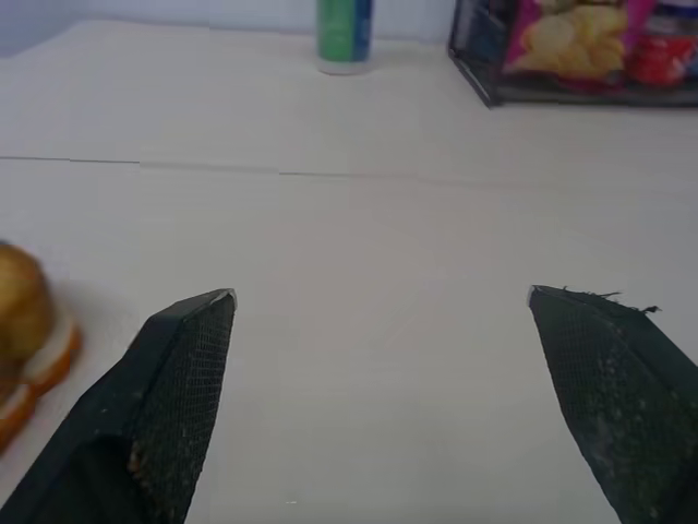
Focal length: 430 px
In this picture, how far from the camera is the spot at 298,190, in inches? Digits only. 10.3
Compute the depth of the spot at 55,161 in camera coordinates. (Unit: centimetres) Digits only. 27.8
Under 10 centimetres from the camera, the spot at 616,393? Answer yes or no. Yes.
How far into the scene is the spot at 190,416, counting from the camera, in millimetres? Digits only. 74
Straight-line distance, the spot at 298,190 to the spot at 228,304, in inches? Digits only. 6.7
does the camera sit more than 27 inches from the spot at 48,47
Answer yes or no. No.
